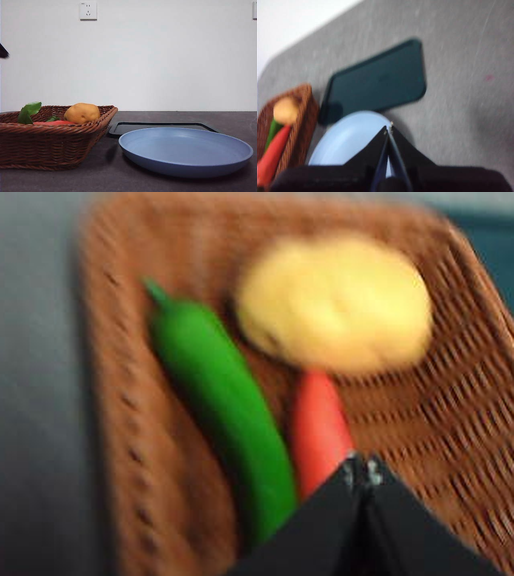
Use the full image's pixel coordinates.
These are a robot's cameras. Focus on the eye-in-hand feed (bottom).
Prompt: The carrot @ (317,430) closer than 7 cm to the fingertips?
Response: no

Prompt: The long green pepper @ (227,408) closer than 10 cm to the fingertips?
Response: no

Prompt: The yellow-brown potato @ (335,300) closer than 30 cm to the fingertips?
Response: yes

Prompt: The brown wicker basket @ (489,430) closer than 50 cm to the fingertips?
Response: yes

